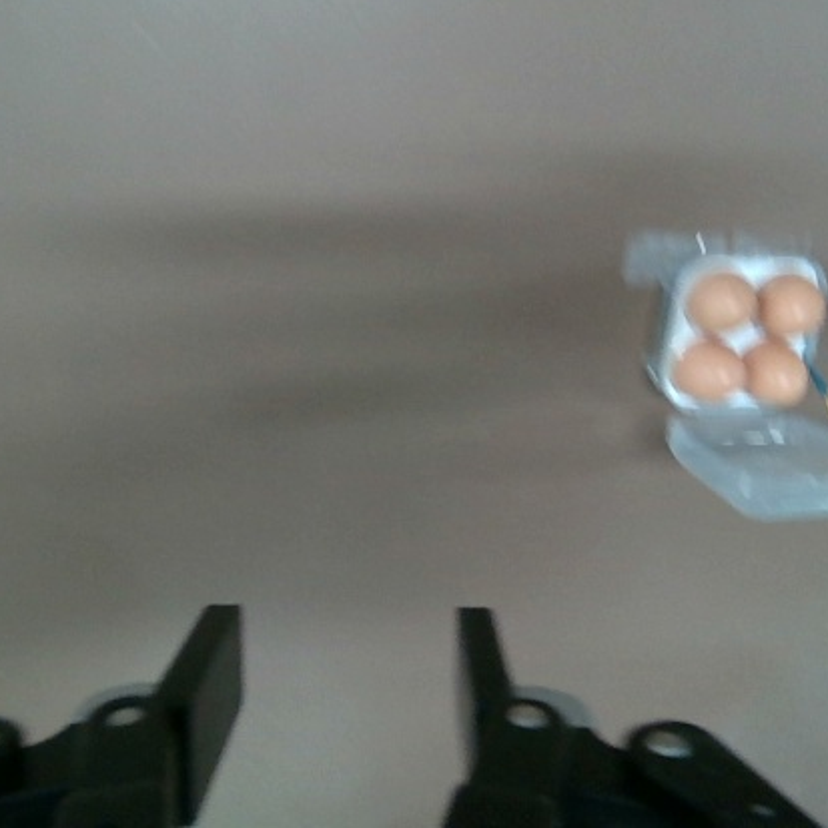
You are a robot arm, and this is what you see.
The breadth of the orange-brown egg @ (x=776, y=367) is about 4 cm.
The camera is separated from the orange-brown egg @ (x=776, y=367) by 49 cm.
